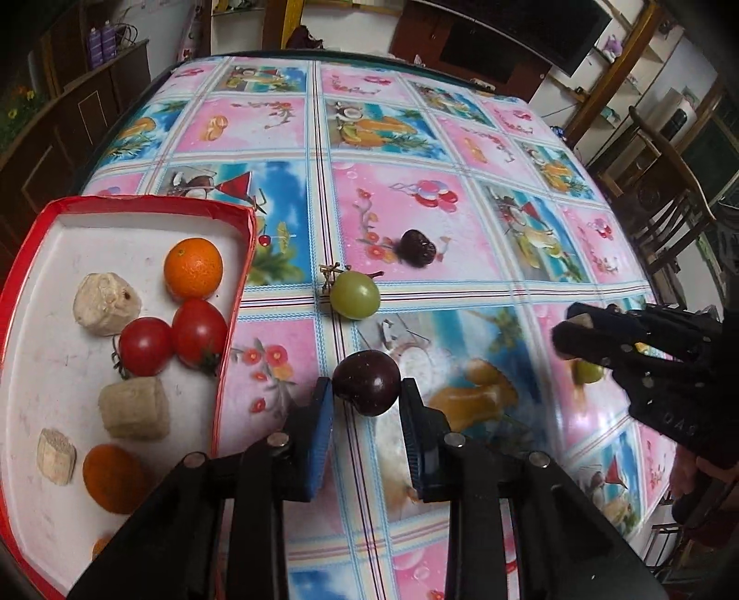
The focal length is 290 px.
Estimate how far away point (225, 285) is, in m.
0.152
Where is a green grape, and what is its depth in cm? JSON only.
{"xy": [355, 294], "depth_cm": 14.8}
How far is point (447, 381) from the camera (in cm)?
16.2
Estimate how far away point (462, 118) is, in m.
0.333
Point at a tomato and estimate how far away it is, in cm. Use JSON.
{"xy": [198, 326], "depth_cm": 11.4}
